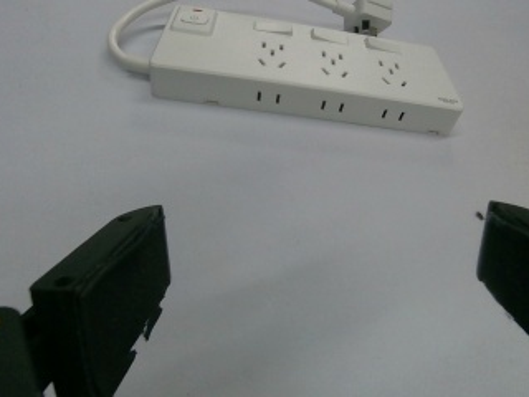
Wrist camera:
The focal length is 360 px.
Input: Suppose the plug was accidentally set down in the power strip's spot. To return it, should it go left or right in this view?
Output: Right.
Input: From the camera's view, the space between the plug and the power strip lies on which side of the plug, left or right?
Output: Left.
